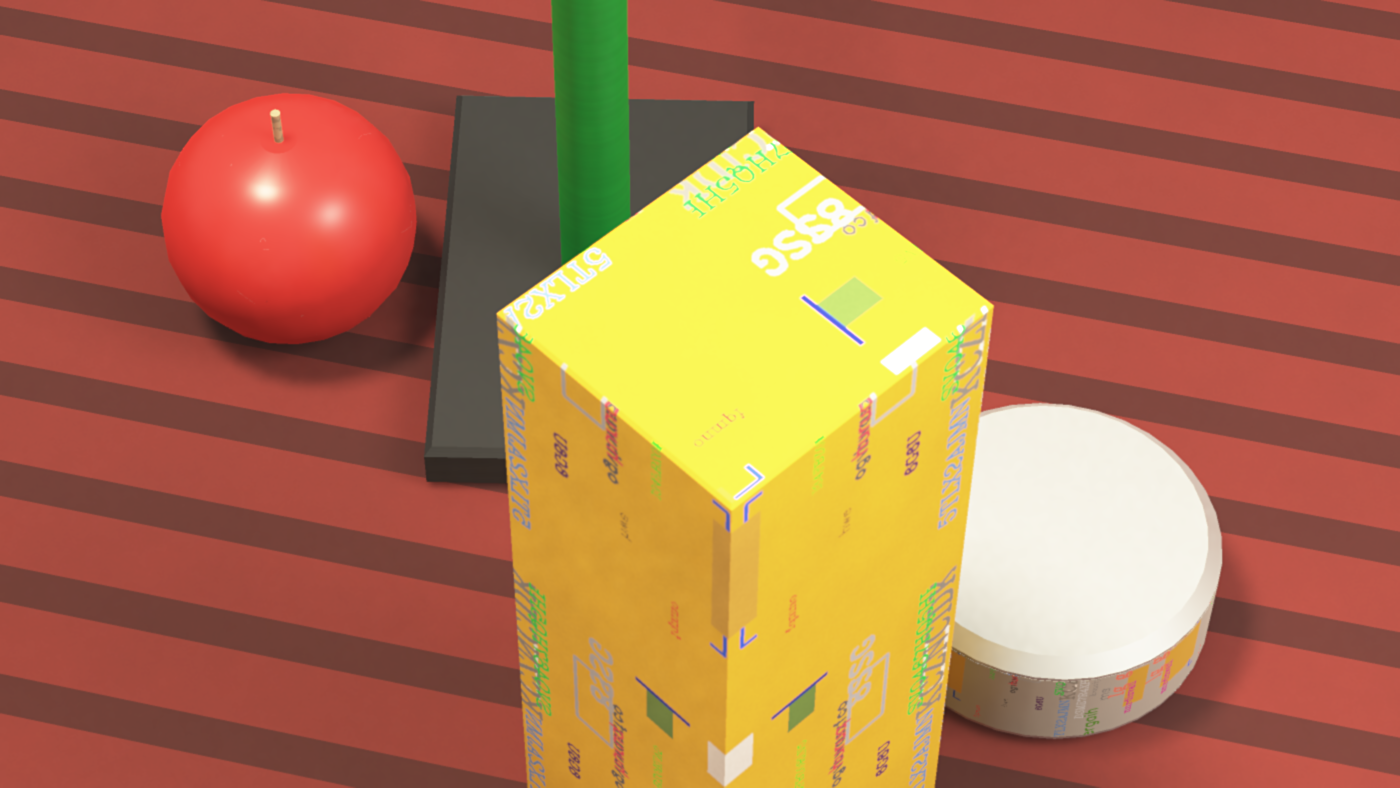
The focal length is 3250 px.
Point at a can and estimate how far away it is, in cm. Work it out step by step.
Position in the image: (1078, 574)
Edge pixels: (1070, 737), (1109, 415)
Span in the image = sqrt((1109 - 1070)^2 + (737 - 415)^2) = 324 px
Physical span: about 8.5 cm
Depth = focal length * physical span / span in the image = 3250 * 8.5 / 324 = 85.3 cm
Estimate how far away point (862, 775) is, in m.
0.751
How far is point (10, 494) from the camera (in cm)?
85.9
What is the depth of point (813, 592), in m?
0.667
